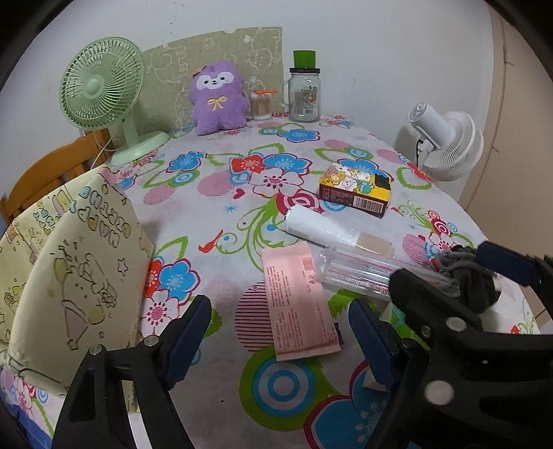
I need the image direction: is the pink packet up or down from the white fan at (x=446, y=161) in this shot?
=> down
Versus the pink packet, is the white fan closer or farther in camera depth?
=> farther
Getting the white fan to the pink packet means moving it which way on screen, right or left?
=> left
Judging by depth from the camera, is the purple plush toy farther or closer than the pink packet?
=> farther
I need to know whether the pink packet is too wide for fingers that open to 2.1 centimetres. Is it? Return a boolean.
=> True
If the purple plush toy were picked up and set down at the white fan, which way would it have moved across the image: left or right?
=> right
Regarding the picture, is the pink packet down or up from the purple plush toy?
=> down
